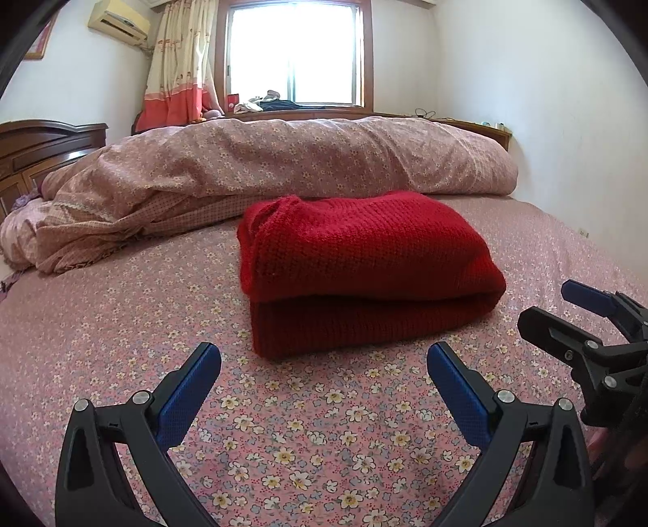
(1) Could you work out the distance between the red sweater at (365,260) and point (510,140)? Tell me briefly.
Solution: Straight line: 207 cm.
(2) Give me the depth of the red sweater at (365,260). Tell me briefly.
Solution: Roughly 14 cm from the viewpoint.
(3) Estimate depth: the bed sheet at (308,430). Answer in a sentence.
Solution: Its depth is about 12 cm.
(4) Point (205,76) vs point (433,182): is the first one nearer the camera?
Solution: No.
